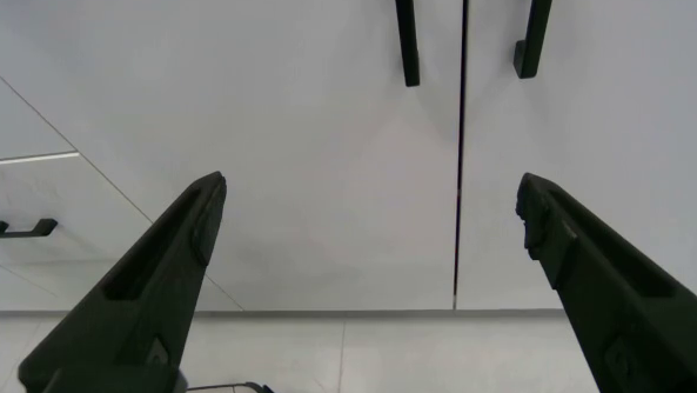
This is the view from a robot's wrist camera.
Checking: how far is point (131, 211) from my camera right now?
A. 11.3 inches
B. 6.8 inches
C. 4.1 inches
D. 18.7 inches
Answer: D
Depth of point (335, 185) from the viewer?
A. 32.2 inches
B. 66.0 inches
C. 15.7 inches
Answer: C
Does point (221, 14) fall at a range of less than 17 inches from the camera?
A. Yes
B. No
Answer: A
